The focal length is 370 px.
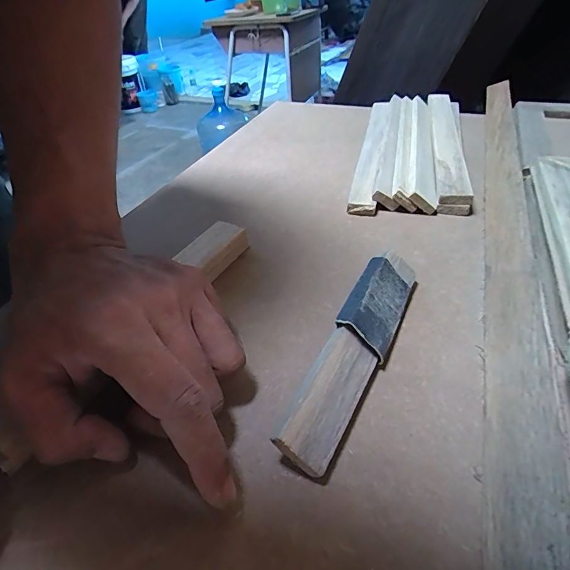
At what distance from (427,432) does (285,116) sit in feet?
1.724

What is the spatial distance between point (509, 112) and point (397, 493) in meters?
0.470

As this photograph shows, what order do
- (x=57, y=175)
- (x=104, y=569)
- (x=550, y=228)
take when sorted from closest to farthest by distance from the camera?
1. (x=104, y=569)
2. (x=57, y=175)
3. (x=550, y=228)

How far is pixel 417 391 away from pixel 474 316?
0.232 ft

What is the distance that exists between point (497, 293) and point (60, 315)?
24.7 cm

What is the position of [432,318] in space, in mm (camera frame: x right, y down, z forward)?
(95, 22, 236)

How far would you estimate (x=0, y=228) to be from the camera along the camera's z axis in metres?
0.485

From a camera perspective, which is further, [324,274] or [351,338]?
[324,274]

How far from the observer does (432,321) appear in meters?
0.234

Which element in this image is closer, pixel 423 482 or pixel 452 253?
pixel 423 482

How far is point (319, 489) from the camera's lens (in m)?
0.164

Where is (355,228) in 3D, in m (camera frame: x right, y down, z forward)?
(0.061, -0.049, 0.314)

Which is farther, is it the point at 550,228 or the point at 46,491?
the point at 550,228

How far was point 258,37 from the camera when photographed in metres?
1.789

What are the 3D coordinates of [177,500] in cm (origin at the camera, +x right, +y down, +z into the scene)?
(-4.8, 9.6, 16.4)

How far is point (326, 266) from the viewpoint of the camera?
28.0 cm

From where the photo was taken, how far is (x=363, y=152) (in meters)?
0.412

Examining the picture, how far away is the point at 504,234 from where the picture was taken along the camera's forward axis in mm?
275

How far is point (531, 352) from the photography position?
19.1 cm

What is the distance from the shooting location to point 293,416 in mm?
167

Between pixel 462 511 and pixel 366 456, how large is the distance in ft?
0.141

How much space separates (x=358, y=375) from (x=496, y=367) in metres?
0.073

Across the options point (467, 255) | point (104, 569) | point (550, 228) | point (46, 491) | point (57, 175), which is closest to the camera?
point (104, 569)
